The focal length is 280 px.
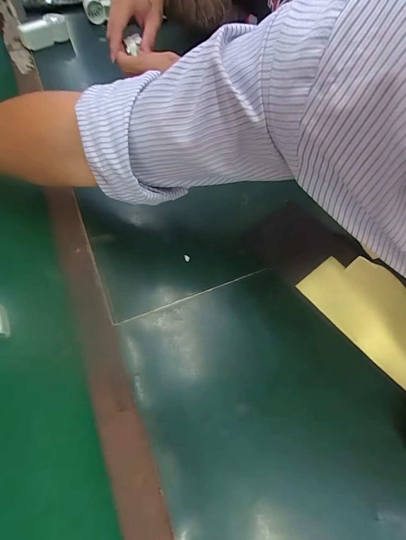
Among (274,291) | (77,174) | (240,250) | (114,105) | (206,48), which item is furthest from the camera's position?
(240,250)

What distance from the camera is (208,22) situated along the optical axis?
577 mm

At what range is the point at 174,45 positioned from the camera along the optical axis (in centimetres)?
62.6

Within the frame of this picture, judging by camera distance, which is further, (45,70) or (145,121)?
(45,70)

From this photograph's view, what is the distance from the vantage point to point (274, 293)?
34.0cm

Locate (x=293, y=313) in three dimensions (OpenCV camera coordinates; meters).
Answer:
(0.108, 0.052, 0.333)

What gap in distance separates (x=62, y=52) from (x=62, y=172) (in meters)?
0.472

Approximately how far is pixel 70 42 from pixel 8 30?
0.367 feet

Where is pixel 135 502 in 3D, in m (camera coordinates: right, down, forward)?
(-0.058, 0.200, 0.239)

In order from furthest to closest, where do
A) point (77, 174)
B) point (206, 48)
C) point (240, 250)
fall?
point (240, 250)
point (77, 174)
point (206, 48)

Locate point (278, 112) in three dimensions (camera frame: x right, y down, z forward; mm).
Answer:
(48, -99, 175)

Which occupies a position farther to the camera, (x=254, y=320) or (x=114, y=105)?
(x=254, y=320)

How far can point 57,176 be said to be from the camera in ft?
0.988

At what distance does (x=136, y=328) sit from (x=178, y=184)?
16.0cm

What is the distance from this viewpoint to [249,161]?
0.749 feet

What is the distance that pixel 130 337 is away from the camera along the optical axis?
0.989 feet

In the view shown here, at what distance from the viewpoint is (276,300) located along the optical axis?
0.338m

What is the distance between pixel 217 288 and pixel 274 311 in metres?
0.073

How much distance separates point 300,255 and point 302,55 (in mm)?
254

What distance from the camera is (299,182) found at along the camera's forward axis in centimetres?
20.5

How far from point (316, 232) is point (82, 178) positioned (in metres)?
0.293

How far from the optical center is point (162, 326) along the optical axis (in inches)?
12.34

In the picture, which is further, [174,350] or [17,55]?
[17,55]
